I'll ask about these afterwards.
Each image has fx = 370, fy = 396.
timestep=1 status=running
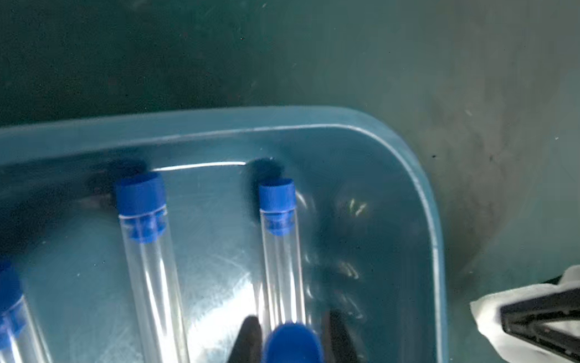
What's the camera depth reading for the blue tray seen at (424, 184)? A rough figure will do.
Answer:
Roughly 0.13 meters.
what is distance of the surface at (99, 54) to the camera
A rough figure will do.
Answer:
Roughly 0.12 meters.
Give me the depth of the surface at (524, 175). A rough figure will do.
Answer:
Roughly 0.29 meters.
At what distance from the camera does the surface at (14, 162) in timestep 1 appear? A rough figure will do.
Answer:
Roughly 0.07 meters.
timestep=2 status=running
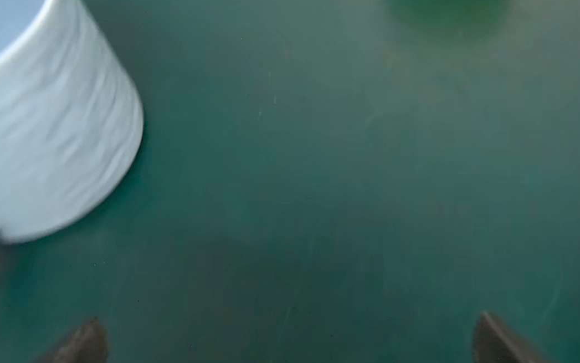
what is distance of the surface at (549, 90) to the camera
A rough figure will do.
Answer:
Roughly 0.21 meters.
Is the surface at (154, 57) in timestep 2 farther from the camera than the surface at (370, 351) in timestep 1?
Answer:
Yes.
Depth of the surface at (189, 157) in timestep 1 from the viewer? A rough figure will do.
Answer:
Roughly 0.14 meters.
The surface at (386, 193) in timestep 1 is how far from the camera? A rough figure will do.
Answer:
Roughly 0.14 meters.
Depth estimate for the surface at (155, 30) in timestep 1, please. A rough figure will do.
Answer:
Roughly 0.13 meters.
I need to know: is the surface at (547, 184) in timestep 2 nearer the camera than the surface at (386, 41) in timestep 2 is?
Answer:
Yes.
